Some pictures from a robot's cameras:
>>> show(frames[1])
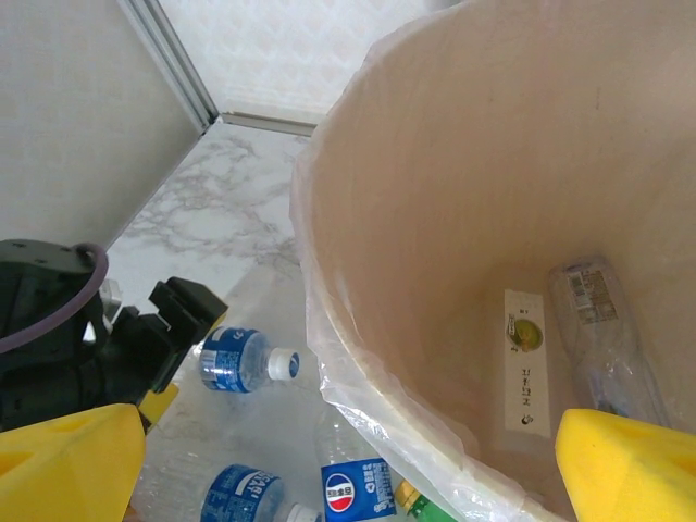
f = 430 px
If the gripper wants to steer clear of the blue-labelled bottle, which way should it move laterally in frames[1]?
Right
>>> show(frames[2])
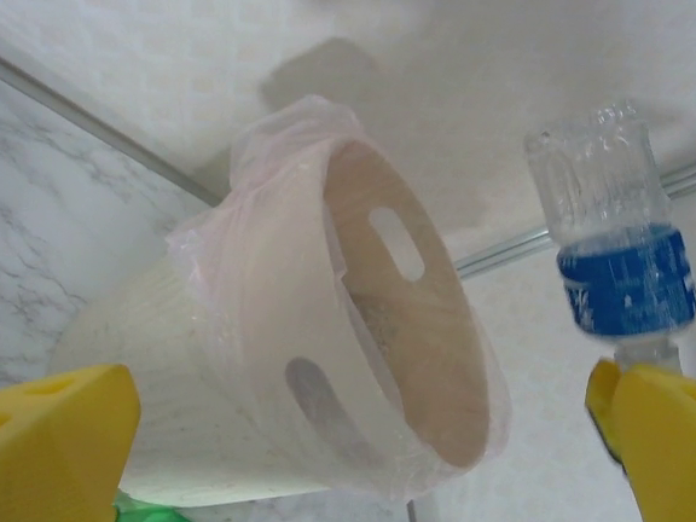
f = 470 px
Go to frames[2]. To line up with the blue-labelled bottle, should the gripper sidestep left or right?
Right
